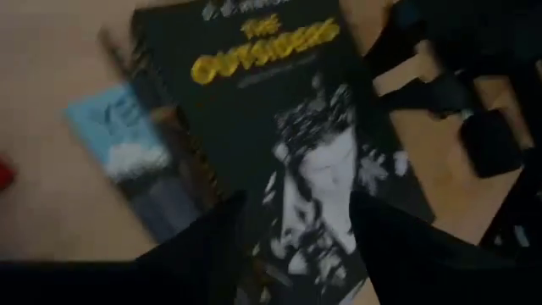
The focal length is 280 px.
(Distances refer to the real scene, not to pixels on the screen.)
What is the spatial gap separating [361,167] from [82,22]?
0.666 feet

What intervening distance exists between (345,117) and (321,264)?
104 mm

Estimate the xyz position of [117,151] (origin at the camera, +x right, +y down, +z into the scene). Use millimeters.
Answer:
(-91, -2, 160)

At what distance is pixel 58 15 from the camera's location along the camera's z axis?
0.155m

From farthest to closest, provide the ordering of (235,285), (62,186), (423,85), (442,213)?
(442,213) > (423,85) > (62,186) > (235,285)

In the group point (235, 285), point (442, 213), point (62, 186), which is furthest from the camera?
point (442, 213)

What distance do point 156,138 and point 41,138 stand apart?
2.24 inches

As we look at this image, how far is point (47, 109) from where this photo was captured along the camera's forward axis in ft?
0.480

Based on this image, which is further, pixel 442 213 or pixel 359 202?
pixel 442 213

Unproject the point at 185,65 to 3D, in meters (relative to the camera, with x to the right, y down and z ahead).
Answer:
(-0.049, -0.050, 0.152)

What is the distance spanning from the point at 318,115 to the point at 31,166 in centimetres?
16.8

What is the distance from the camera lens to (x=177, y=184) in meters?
0.174

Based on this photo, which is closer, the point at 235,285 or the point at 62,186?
the point at 235,285

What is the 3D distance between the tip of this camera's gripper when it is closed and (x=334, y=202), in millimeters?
84

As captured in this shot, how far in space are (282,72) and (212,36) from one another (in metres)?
0.049

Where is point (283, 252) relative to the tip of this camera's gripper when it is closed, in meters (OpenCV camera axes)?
(-0.004, 0.039, 0.053)

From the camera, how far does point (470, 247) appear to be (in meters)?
0.063

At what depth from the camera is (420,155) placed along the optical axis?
303 mm

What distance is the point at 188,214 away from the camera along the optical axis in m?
0.174

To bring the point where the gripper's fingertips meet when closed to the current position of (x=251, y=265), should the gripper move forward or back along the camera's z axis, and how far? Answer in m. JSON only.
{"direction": "forward", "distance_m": 0.044}

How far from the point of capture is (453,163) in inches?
13.21

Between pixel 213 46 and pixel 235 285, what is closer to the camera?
pixel 235 285

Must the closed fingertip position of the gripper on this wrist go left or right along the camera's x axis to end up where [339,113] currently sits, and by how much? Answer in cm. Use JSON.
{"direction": "right", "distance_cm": 3.8}

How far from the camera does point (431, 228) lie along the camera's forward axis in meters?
0.073

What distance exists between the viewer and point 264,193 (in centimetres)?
16.3

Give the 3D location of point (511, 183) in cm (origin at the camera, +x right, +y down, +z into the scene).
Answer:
(35.5, 4.2, 40.4)
